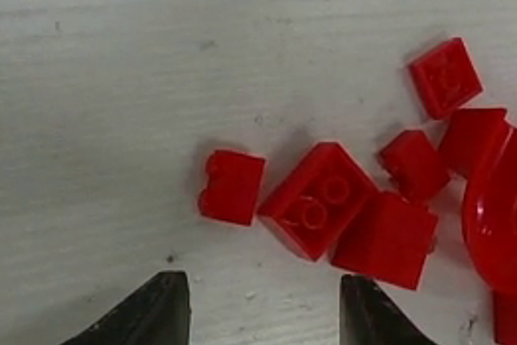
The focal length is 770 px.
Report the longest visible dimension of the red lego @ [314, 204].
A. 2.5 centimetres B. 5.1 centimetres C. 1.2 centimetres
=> A.
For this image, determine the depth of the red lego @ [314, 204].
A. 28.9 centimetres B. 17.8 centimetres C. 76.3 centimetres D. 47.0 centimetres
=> B.
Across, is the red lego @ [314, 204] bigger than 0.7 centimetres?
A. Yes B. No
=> A.
